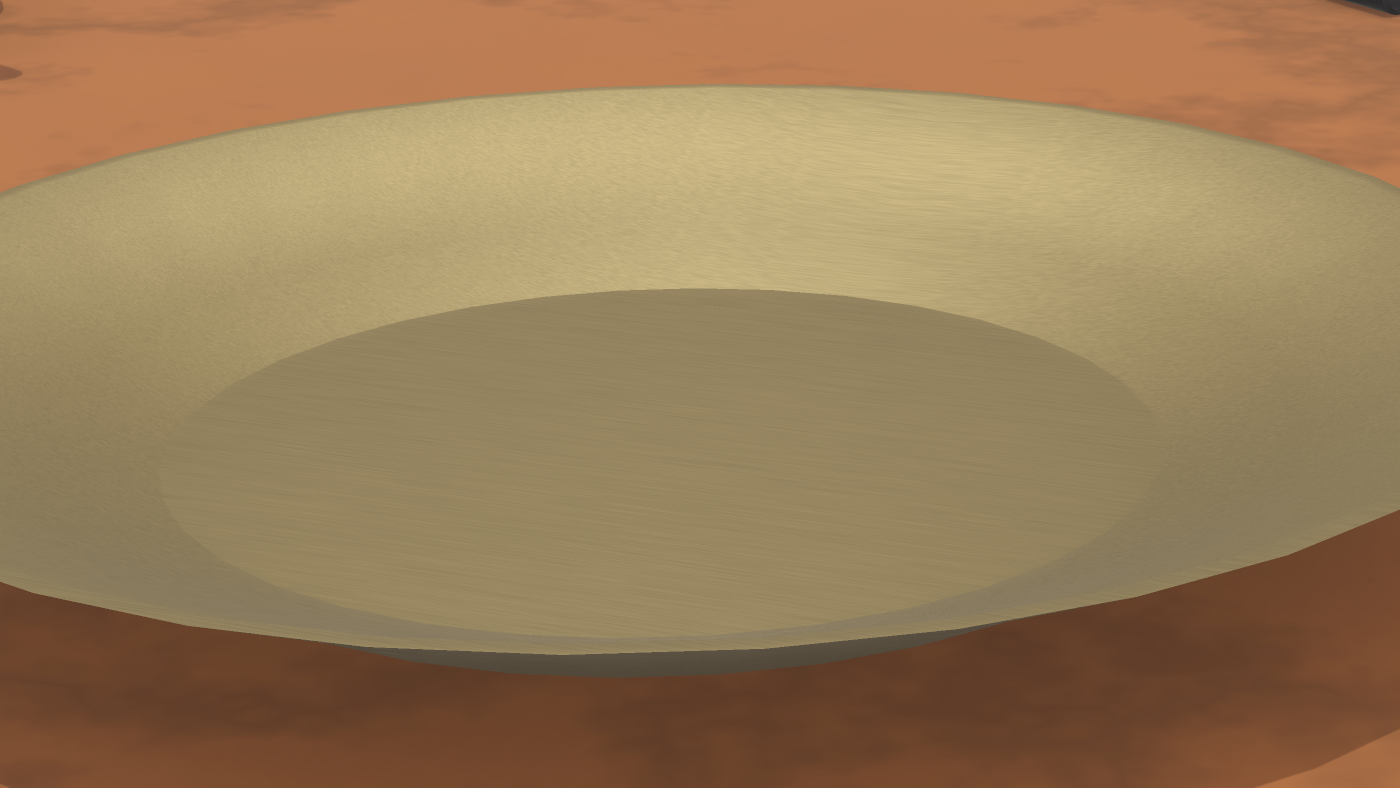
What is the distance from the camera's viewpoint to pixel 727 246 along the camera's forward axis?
56.6 centimetres

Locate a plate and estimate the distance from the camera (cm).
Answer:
(686, 372), 51.7 cm

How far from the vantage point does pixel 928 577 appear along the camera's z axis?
438 millimetres

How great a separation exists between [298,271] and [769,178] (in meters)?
0.083

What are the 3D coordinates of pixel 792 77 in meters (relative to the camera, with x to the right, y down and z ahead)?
(0.019, -0.065, 0.704)

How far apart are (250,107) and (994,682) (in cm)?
31.7

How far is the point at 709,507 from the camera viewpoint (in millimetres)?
464

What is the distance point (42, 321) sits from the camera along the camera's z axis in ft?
1.692

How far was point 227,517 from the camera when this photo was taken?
465 mm

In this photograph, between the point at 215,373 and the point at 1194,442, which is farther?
the point at 215,373

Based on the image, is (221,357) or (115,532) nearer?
(115,532)

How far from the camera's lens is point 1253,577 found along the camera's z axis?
1.464 feet

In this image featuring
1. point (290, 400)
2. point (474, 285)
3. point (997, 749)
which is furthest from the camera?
point (474, 285)

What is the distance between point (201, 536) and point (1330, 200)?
18.6 centimetres

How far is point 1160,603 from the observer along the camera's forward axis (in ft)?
1.440

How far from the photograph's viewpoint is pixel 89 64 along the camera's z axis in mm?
731

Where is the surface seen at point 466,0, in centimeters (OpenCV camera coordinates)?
(-5.3, -9.0, 78.0)

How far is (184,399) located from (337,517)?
5.5cm
